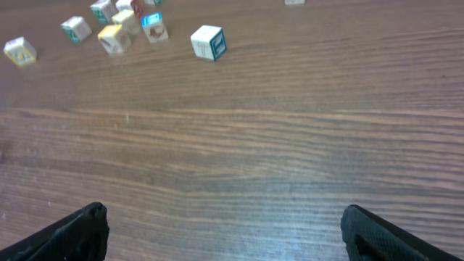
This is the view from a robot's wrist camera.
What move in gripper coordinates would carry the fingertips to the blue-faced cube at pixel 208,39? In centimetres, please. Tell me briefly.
Shift 2.8 centimetres left, 5.2 centimetres up and 23.0 centimetres forward.
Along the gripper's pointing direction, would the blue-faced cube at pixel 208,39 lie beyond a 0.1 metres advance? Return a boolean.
True
